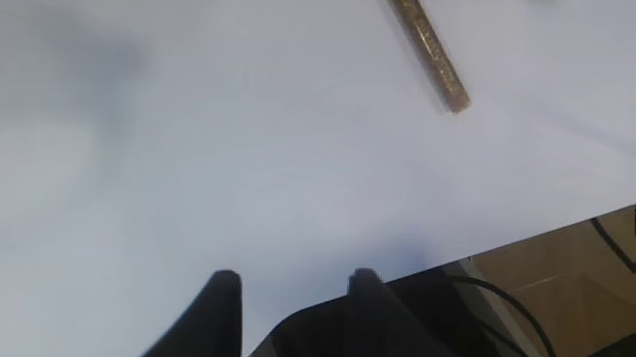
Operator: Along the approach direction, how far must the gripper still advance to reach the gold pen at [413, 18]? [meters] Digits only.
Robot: 0.259
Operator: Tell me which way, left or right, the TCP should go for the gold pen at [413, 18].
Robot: right
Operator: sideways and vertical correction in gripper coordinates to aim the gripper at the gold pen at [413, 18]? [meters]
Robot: right 0.078, up 0.037
